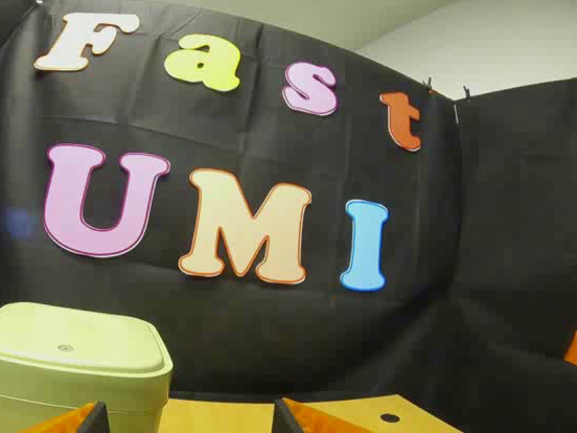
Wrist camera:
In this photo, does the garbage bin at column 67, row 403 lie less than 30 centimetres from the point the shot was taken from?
yes
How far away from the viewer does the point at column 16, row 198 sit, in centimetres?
Roughly 58.3 centimetres from the viewpoint.
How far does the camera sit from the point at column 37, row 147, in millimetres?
It's about 615 millimetres away.
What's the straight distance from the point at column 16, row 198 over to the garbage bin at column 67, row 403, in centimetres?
I get 66.2 centimetres.
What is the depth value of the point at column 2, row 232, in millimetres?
561 millimetres.
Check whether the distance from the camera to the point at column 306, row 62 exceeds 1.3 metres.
no
